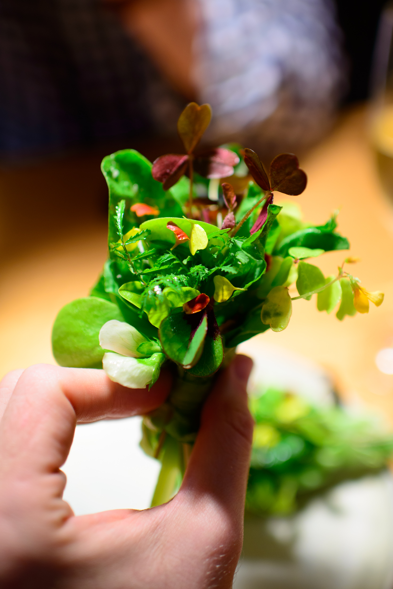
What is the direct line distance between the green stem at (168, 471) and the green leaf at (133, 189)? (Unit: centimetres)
10.4 centimetres.
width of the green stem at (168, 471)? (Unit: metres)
0.008 metres.
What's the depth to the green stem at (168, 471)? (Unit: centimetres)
21.1 centimetres.
